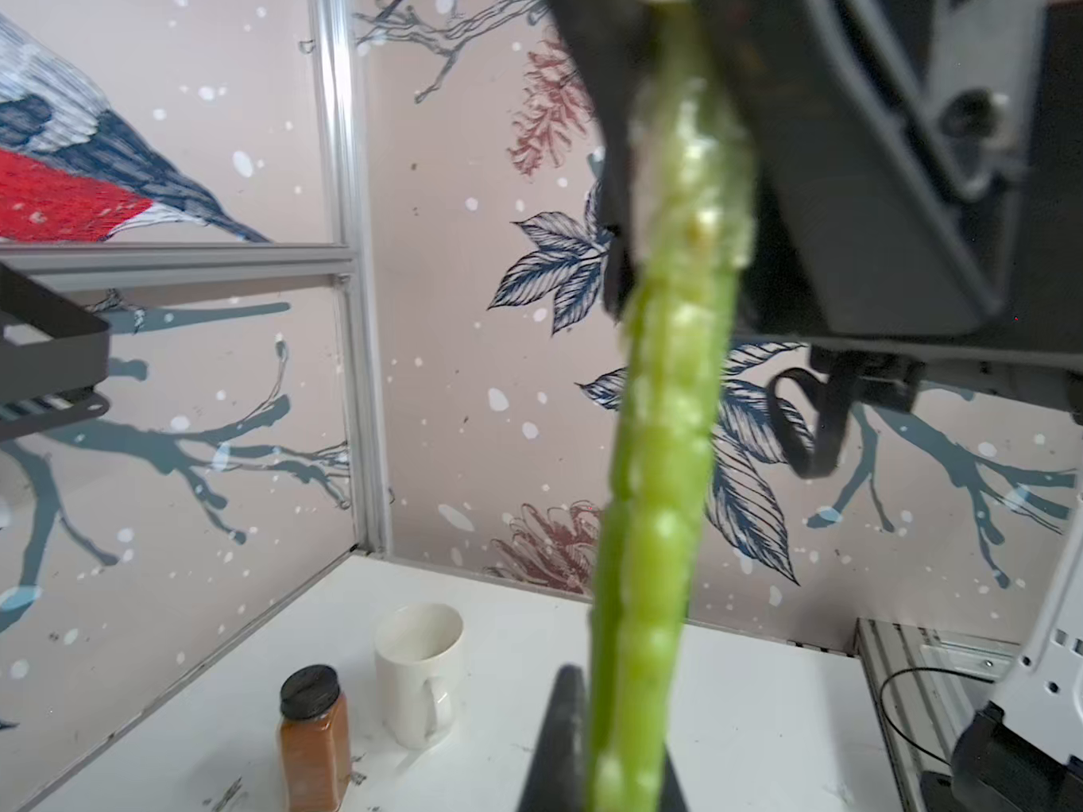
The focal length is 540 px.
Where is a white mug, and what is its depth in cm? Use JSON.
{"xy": [415, 722], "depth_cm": 48.7}
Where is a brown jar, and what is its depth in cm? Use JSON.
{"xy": [315, 722], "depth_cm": 42.1}
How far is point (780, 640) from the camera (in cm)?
73.1
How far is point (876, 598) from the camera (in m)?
0.689
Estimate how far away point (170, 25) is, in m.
0.541
